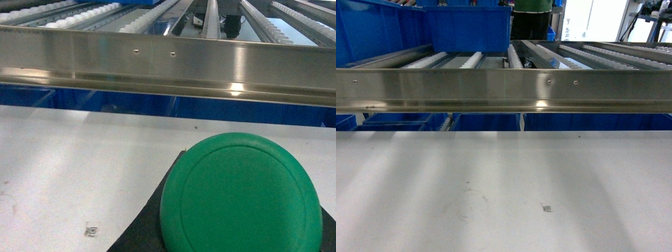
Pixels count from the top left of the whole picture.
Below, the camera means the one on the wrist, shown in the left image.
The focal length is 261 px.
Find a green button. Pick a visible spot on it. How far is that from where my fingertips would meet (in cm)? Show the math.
Where the fingertips would meet: at (225, 159), depth ≈ 10.1 cm
Green button: at (241, 198), depth ≈ 6.5 cm
Ahead = object depth − fingertip depth = 6.5 − 10.1 = -3.6 cm
Right of the fingertips ≈ 0.1 cm
Down from the fingertips ≈ 0.1 cm
Total distance = √(ahead² + right² + down²) = √((-3.6)² + 0.1² + 0.1²) = 3.6 cm
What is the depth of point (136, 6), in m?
0.86
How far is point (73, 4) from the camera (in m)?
0.82
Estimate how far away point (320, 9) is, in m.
0.90
